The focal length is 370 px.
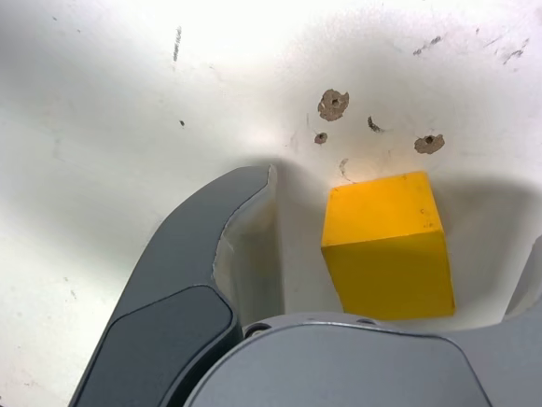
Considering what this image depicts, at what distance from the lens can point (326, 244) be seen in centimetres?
12.4

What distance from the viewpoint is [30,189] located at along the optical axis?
0.650ft

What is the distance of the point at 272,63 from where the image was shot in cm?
13.6

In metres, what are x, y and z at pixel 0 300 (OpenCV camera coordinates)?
(-0.201, 0.072, 0.268)

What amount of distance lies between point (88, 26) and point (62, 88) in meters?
0.033

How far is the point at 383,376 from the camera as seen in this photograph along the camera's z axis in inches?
2.06

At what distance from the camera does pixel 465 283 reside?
0.564 ft

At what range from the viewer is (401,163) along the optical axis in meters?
0.147

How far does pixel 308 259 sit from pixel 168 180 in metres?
0.079

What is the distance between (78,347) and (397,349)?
0.971 feet

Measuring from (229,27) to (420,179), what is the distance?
0.092 m

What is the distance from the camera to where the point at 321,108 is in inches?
5.57

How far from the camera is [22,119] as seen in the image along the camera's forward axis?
17.4 centimetres

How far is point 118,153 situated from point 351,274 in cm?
12.1

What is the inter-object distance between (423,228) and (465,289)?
79 millimetres

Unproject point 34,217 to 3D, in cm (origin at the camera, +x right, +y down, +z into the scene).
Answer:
(-13.7, 0.8, 21.0)

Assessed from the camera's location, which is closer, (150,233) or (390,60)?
(390,60)

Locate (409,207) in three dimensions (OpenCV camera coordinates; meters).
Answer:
(0.049, 0.001, 0.128)

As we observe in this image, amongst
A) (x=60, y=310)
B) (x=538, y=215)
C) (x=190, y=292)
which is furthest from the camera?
(x=60, y=310)

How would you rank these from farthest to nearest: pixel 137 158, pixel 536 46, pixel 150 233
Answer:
pixel 150 233 > pixel 137 158 > pixel 536 46

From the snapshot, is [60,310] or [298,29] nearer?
[298,29]

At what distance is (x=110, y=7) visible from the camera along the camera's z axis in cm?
13.7

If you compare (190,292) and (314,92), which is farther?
(314,92)
